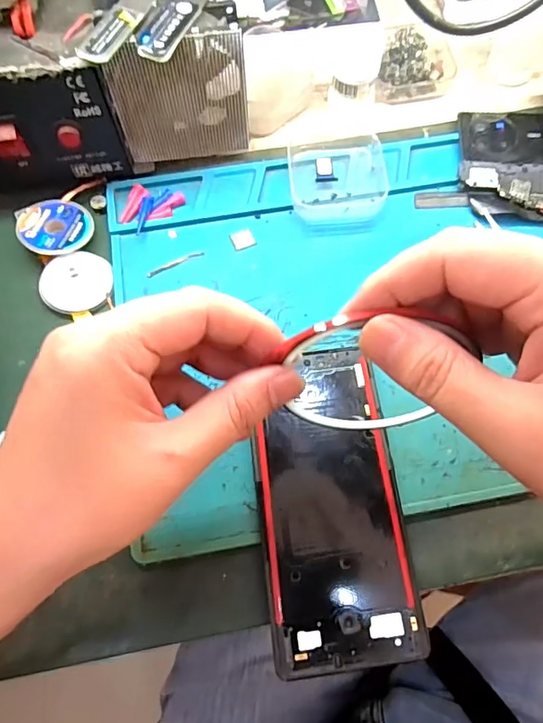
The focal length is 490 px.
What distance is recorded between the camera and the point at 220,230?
0.329 m

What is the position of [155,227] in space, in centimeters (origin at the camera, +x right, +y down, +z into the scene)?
(-7.6, -8.7, 33.0)

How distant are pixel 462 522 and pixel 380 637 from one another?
0.074m

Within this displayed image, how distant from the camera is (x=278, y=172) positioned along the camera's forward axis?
0.342m

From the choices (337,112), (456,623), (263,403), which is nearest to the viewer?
(263,403)

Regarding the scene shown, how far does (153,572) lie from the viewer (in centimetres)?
25.3

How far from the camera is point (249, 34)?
37.7 cm

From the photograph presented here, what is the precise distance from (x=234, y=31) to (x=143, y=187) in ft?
0.356

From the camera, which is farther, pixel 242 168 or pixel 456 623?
pixel 456 623

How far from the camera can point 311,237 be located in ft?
1.069

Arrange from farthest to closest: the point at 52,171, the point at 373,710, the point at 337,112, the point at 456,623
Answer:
1. the point at 456,623
2. the point at 373,710
3. the point at 337,112
4. the point at 52,171

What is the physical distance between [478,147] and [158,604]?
0.351 metres

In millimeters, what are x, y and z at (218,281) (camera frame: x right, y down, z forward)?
(-33, -51, 316)

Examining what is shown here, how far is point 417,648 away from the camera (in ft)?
0.738

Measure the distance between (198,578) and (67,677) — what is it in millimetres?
923

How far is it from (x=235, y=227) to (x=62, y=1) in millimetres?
153

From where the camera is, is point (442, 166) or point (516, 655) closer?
point (442, 166)

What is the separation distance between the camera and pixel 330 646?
226mm

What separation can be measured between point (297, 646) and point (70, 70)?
31.6 cm

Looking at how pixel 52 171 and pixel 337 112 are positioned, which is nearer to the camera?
pixel 52 171

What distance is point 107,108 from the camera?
0.302 m

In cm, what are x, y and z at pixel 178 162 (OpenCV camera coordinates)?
(-6.5, -13.8, 35.2)

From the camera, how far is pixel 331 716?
40.1 cm
